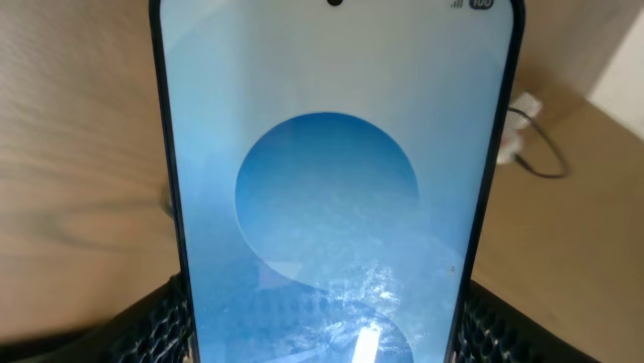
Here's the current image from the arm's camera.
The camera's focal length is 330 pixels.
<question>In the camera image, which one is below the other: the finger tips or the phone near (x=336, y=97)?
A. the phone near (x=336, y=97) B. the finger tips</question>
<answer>B</answer>
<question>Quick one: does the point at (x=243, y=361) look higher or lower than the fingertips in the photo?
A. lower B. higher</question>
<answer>A</answer>
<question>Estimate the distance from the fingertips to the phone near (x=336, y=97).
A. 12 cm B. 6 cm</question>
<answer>B</answer>
